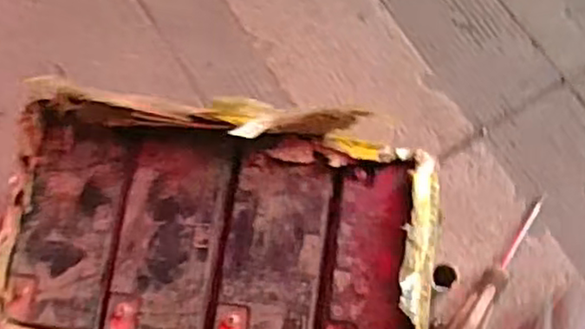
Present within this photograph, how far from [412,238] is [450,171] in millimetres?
252

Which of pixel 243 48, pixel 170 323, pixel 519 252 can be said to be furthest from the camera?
pixel 243 48

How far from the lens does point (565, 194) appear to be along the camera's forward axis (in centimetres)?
72.4

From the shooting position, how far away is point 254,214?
53.1cm

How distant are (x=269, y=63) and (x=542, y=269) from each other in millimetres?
362

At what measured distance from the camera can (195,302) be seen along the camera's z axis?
1.682ft

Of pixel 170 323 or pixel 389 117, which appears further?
pixel 389 117

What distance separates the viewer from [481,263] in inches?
27.17

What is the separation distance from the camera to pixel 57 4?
0.807 meters

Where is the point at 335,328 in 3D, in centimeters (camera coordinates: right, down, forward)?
(3.2, 12.2, 50.7)

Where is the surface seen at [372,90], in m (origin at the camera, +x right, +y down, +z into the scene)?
(0.088, -0.080, 0.759)

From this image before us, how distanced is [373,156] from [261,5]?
1.083ft

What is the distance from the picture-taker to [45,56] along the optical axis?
0.785 m

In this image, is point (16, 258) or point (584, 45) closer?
point (16, 258)

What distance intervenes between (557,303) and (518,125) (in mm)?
210

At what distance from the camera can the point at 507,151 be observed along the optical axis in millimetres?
739

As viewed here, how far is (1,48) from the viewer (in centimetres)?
78.8

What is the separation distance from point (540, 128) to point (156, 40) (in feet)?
1.421

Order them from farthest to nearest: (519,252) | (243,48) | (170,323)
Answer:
(243,48) → (519,252) → (170,323)

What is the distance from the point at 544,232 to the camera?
70.0 cm

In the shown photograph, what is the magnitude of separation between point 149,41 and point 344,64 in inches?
8.63

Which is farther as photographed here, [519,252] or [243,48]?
[243,48]

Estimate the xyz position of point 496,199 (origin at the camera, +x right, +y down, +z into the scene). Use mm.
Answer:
(214, 37, 717)
